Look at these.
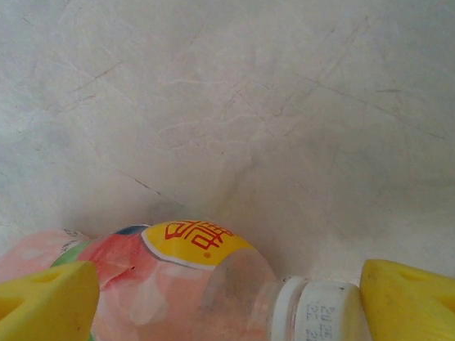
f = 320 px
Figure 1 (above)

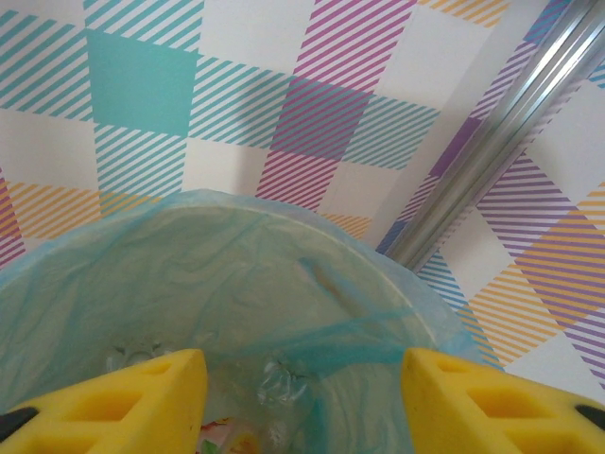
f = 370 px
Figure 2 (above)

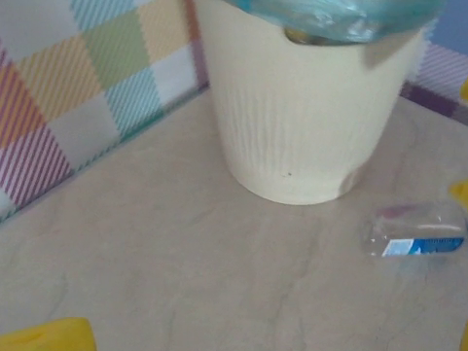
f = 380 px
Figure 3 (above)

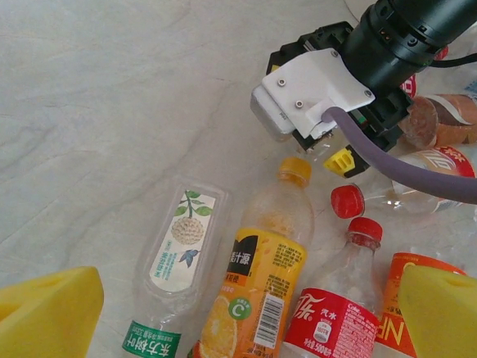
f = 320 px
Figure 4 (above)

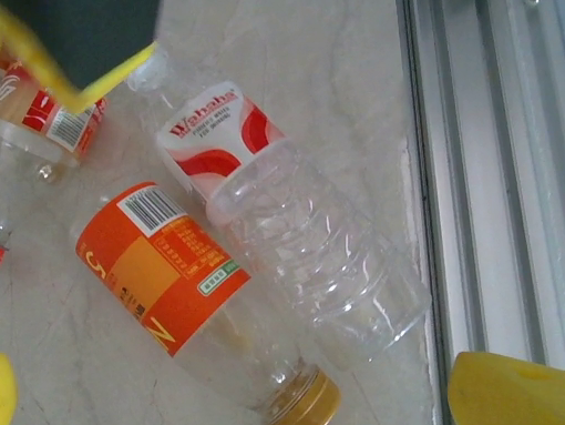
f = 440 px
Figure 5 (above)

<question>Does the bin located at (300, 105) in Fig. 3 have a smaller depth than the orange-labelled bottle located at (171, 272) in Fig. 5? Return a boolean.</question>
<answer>false</answer>
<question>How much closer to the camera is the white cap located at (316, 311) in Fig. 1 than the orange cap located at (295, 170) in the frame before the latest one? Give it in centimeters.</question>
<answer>22 cm</answer>
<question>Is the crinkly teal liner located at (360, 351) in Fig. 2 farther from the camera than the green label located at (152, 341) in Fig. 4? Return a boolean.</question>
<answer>true</answer>
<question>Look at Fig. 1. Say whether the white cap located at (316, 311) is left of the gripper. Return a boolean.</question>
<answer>false</answer>
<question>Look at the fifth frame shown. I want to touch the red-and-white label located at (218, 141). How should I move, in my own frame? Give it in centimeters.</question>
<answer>left: 1 cm; up: 1 cm; forward: 14 cm</answer>
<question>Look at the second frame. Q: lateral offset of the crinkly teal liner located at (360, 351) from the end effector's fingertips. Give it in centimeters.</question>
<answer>right: 5 cm</answer>
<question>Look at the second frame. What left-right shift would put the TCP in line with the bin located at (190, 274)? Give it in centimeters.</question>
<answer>left: 9 cm</answer>
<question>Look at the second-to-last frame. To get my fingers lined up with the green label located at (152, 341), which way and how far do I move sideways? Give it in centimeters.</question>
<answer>left: 7 cm</answer>
